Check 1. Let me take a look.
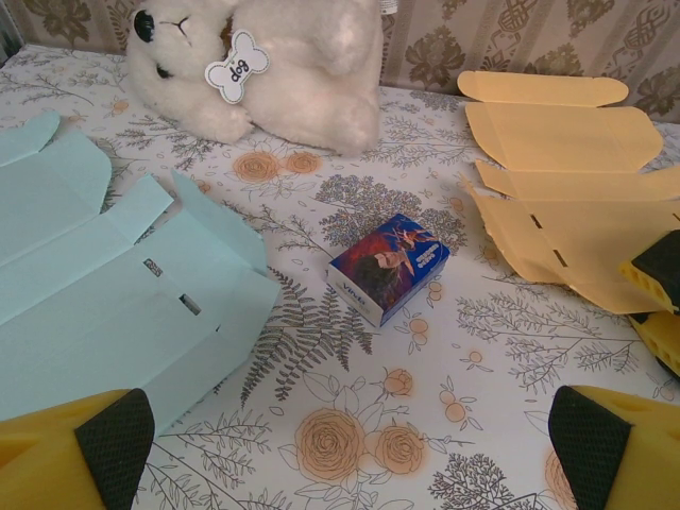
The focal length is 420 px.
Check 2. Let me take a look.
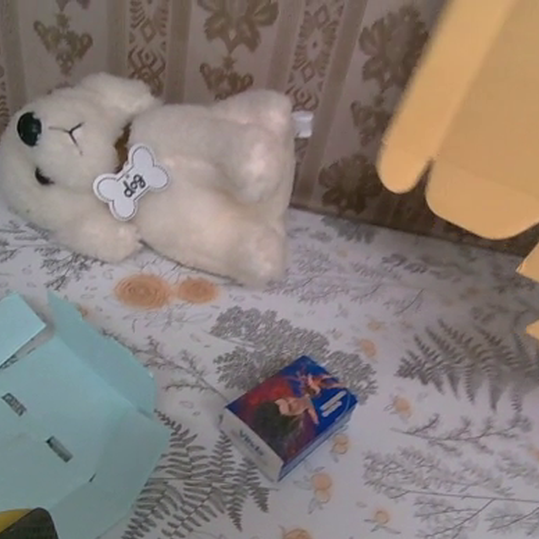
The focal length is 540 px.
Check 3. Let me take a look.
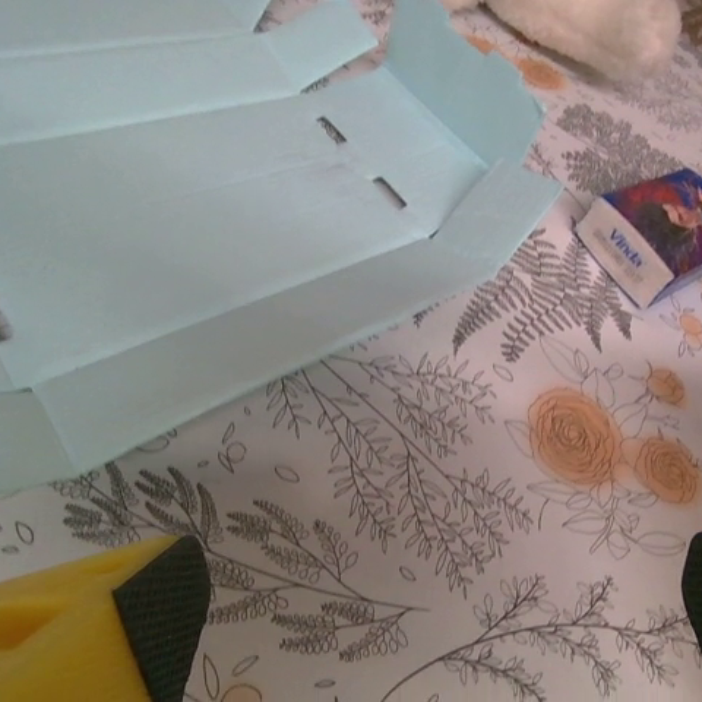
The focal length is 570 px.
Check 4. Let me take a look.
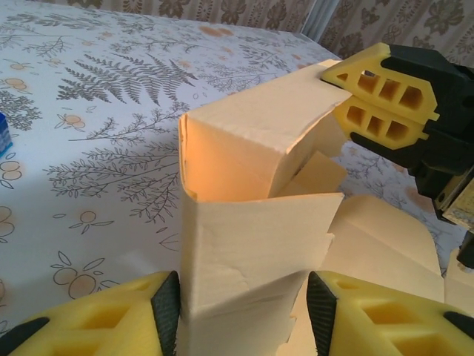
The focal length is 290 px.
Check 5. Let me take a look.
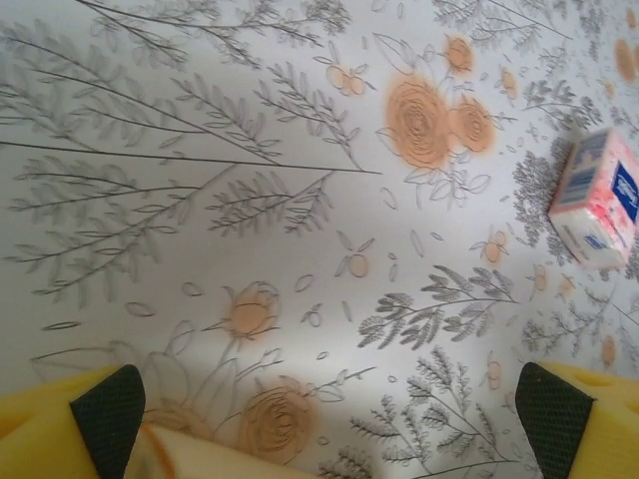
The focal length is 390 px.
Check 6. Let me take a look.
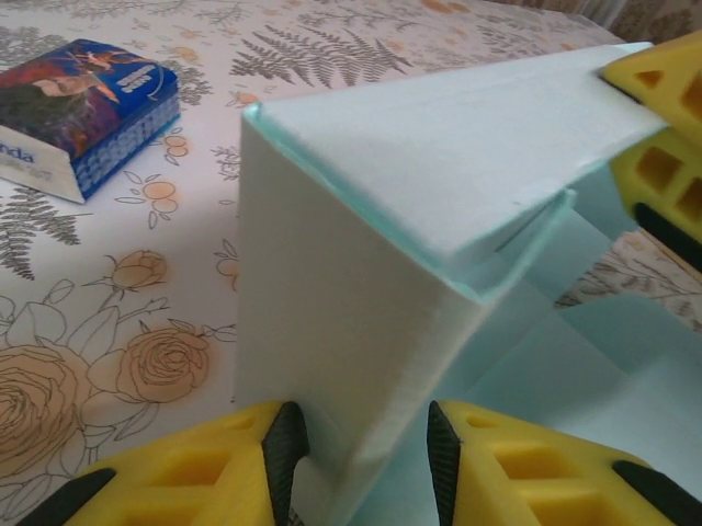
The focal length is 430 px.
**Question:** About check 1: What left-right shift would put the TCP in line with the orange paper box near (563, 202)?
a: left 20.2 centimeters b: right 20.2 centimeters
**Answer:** b

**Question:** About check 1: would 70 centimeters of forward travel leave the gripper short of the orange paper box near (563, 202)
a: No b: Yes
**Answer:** a

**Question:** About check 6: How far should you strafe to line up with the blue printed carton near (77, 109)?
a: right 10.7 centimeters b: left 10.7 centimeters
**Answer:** b

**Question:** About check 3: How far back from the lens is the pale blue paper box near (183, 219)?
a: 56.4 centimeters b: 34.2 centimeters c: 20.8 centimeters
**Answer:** c

